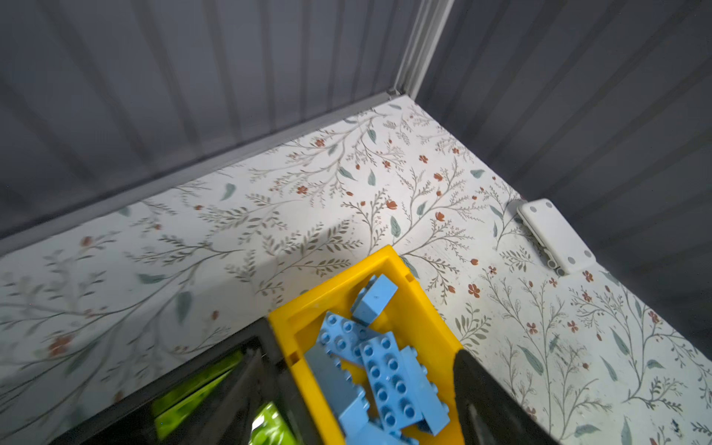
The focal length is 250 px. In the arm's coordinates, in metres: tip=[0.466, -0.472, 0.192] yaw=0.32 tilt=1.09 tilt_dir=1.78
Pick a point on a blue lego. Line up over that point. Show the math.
Blue lego: at (376, 292)
Spot straight below the gripper: (327, 384)
Offset right in the picture ≈ 0.039 m
Offset up in the picture ≈ 0.063 m
Picture right, in the arm's axes = (cos(yaw), sin(yaw)) = (cos(0.32), sin(0.32)) = (0.949, 0.315)
Picture up, in the arm's axes = (-sin(yaw), cos(yaw)) = (-0.315, 0.949)
Move = offset right × picture right + offset up × picture up = 0.039 × (0.949, 0.315) + 0.063 × (-0.315, 0.949) = (0.017, 0.072) m
New position = tip + move = (0.466, -0.472) + (0.017, 0.072) = (0.483, -0.400) m
Length of the move = √(0.017² + 0.072²) = 0.074 m
Lined up to begin with (within 0.02 m)? 0.074 ≥ 0.02, so no
